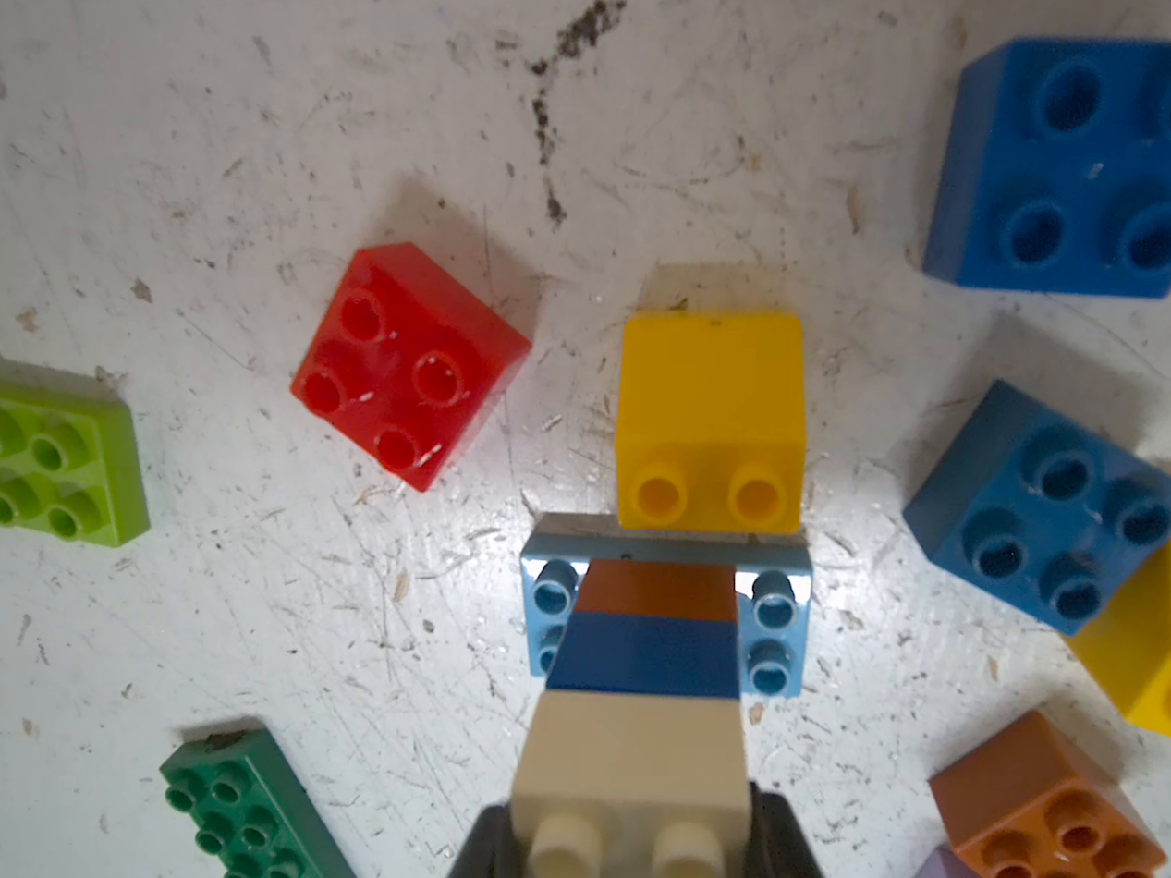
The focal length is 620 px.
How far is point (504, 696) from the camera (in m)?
0.165
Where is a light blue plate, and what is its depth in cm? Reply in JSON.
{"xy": [773, 610], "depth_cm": 13.4}
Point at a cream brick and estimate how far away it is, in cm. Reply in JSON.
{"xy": [634, 764], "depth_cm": 7.7}
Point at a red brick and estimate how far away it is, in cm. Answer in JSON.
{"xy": [408, 365], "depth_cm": 11.6}
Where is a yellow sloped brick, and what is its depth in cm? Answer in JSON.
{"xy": [711, 399], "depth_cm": 10.4}
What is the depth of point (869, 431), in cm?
13.0
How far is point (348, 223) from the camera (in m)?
0.127
